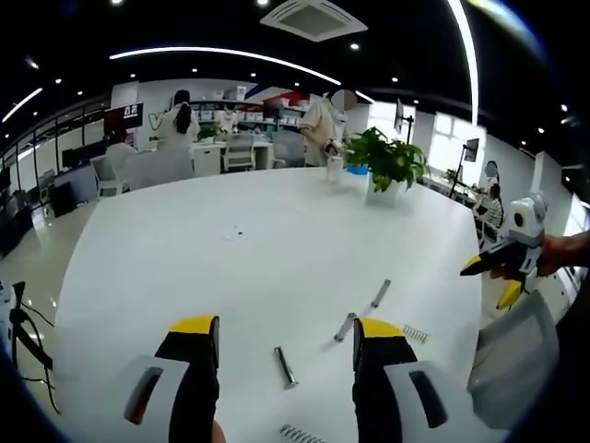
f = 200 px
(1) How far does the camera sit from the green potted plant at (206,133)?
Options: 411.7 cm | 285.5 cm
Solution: 285.5 cm
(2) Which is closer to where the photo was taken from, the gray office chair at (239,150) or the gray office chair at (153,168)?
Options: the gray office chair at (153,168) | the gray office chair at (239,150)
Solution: the gray office chair at (153,168)
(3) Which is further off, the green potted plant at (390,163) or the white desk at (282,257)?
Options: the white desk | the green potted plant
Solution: the green potted plant
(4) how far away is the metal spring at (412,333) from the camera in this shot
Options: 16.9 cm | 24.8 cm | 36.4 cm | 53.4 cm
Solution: 24.8 cm
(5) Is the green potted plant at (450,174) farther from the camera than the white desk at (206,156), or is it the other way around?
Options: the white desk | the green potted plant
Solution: the green potted plant
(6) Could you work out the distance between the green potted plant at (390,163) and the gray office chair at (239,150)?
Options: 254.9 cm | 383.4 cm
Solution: 254.9 cm
